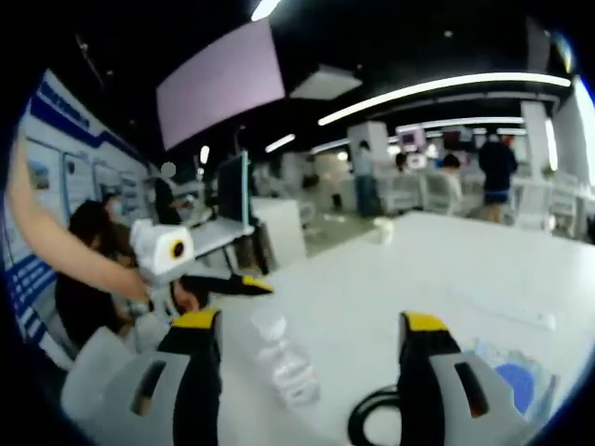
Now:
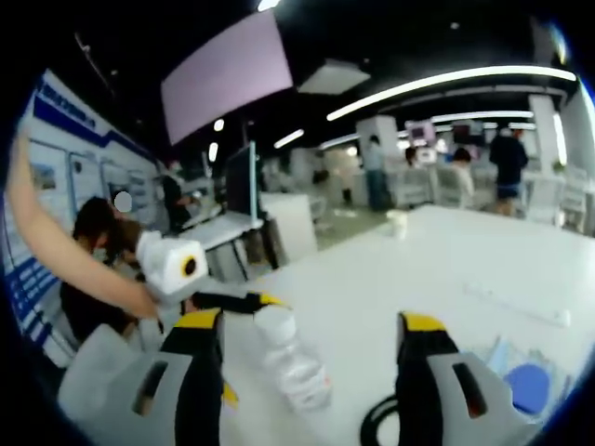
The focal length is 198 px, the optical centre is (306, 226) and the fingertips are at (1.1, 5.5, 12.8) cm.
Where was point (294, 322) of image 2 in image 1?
[286, 322]
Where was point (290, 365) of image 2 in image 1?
[282, 361]
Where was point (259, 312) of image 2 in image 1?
[254, 312]
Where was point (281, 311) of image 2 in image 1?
[273, 312]
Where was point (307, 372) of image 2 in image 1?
[297, 368]
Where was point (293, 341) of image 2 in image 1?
[285, 338]
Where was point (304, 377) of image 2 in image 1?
[294, 372]
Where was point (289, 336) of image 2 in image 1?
[281, 333]
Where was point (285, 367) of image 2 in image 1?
[278, 363]
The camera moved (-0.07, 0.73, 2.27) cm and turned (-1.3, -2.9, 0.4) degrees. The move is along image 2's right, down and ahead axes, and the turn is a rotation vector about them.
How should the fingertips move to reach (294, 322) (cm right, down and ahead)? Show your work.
Match in image 1: (286, 322)
Lens distortion: small
Corrected for the turn = (286, 322) rotated by (1.3, 2.9, -0.4) degrees = (297, 316)
Disparity in y = 316 - 322 = -6 px, too small to triangulate
Depth by eye ~ 15.1 cm
Right of the camera ~ -1.0 cm
Down from the camera ~ 8.0 cm
From the fingertips = (right, down, depth) - fingertips = (-1.0, 8.0, 15.1) - (1.1, 5.5, 12.8) = (-2.1, 2.5, 2.3) cm
Is that point where the fingertips would close? no
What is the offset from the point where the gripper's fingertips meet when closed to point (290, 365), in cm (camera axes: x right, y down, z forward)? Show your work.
Match in image 1: (282, 361)
Lens distortion: large, but it mostly cancels out here
Corrected for the turn = (282, 361) rotated by (1.3, 2.9, -0.4) degrees = (293, 354)
Disparity in y = 354 - 365 = -11 px
Pixels from centre = 354 - 226 = 128 px
Depth = (focal length * move down - pixels from centre * move ahead) / disparity = (198 * 0.73 - 128 * 2.27) / (-11) = (144.54 - 290.56) / (-11) = -146.02 / (-11) = 13.3 cm
Right of the camera ~ -1.3 cm
Down from the camera ~ 11.5 cm
From the fingertips = (right, down, depth) - fingertips = (-1.3, 11.5, 13.3) - (1.1, 5.5, 12.8) = (-2.4, 6.0, 0.5) cm
Is that point where the fingertips would close? no
